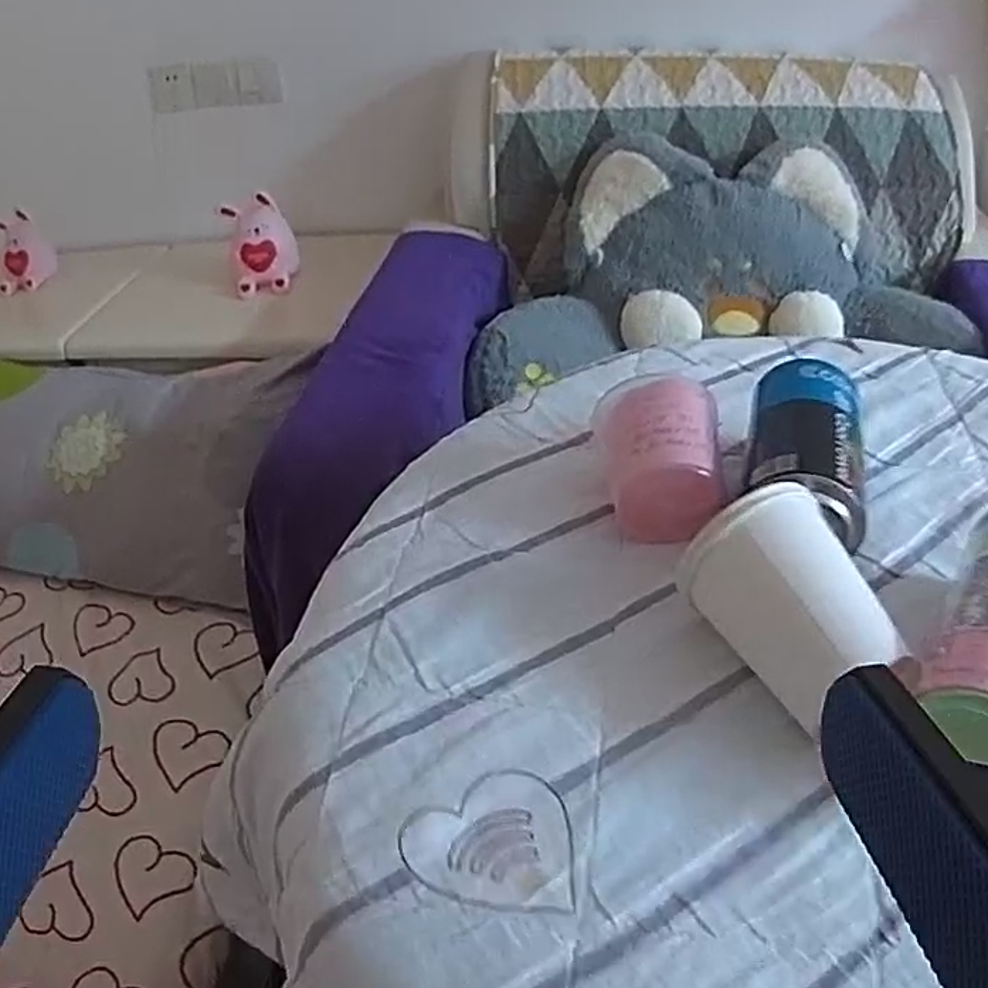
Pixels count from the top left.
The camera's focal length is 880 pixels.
1. In normalised coordinates running from -1 at the left edge to +1 at the right edge, is the grey pillow located at [44, 469]'s horizontal coordinate negative or positive? Format: JSON
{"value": "negative"}
2. Reading the photo right to left like a line of Arabic text, do you come to the pink cup before or after the photo's centre? Format: JSON
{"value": "before"}
